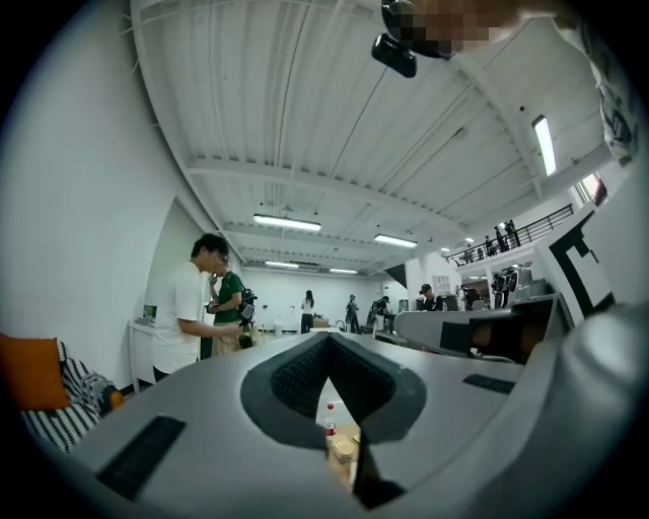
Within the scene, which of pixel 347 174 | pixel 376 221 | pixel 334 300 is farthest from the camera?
pixel 334 300

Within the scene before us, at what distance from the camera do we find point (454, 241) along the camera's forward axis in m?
3.129

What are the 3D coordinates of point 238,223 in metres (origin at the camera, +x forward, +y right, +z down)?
(3.158, -1.993, -0.770)

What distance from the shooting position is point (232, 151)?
1.464 meters

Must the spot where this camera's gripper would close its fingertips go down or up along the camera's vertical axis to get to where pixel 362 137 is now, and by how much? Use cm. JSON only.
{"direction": "up", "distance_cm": 136.9}

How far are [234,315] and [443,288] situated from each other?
5.341 metres

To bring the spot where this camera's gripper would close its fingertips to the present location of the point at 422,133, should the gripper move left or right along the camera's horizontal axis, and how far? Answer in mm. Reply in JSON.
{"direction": "right", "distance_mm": 1037}

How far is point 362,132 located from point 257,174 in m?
1.309

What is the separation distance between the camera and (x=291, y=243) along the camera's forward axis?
417.0 centimetres

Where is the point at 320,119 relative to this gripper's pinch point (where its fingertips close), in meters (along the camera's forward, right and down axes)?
(1.105, -0.065, -1.430)

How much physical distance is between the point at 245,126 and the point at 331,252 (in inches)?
155.22

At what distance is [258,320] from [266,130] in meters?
5.186

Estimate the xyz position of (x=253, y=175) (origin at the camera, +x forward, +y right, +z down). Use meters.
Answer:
(1.657, -0.910, -1.010)

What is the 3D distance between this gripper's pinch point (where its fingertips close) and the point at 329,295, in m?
5.262

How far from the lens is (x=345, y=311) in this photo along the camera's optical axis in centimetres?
517.9

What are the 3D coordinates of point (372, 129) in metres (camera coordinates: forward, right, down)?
(1.295, 0.482, -1.348)

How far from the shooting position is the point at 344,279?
5430 mm

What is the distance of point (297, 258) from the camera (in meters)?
4.908

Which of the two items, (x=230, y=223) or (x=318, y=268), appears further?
(x=318, y=268)

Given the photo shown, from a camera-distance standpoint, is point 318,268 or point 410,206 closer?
point 410,206

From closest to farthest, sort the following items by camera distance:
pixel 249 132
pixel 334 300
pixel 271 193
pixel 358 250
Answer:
pixel 249 132
pixel 271 193
pixel 358 250
pixel 334 300

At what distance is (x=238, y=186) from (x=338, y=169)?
1518mm

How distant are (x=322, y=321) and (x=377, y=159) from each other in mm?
4806

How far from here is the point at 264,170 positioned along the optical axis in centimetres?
167.7

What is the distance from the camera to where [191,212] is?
1.993m

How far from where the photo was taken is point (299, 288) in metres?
5.178

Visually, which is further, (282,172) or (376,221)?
(376,221)
